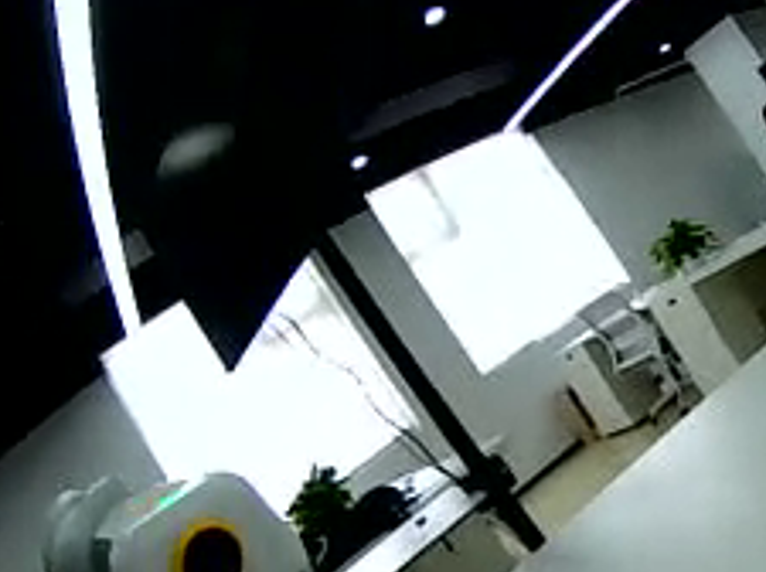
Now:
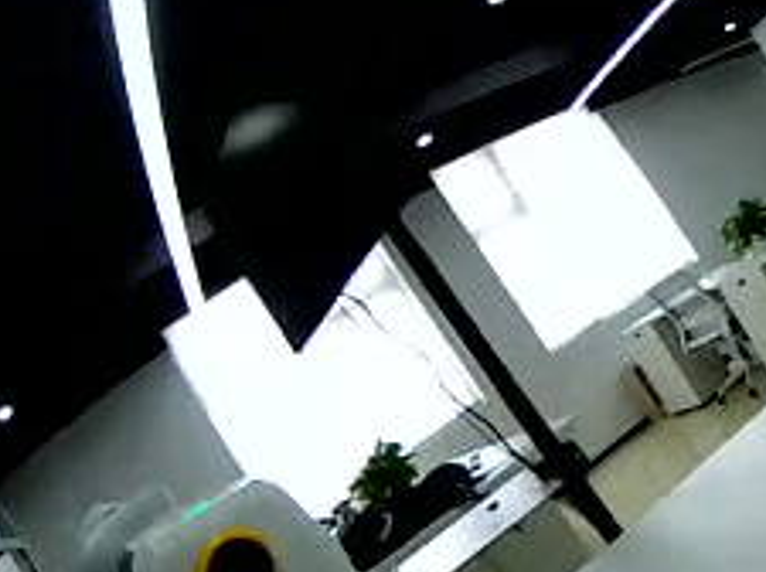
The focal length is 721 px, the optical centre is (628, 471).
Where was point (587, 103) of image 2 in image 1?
[521, 125]
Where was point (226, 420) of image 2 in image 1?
[161, 444]
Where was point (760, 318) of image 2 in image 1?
[690, 337]
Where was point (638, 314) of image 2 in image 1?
[570, 336]
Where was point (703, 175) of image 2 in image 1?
[635, 196]
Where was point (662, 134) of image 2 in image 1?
[595, 156]
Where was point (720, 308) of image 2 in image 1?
[650, 328]
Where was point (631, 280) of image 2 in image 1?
[562, 302]
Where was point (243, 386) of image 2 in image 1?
[178, 408]
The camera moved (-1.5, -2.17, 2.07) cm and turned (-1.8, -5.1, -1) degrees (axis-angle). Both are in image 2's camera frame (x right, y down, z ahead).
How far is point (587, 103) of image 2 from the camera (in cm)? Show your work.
In image 1: (521, 125)
Lens distortion: too large to triangulate
Depth ≈ 532.3 cm
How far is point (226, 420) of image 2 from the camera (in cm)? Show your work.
In image 1: (161, 444)
Lens distortion: too large to triangulate
Depth ≈ 411.0 cm
